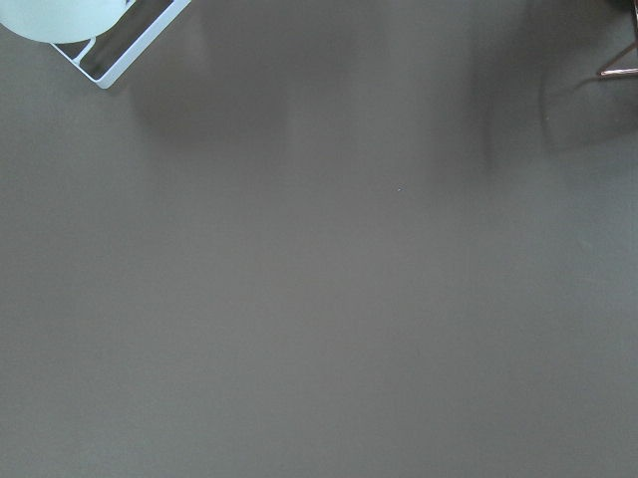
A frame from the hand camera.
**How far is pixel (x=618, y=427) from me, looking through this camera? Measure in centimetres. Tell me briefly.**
Pixel (x=618, y=427) has a depth from the camera of 34.7 cm.

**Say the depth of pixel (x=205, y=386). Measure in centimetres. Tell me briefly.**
The image puts pixel (x=205, y=386) at a depth of 34.4 cm.

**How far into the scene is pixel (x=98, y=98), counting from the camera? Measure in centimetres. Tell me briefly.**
Along the camera's viewing axis, pixel (x=98, y=98) is 35.7 cm out.

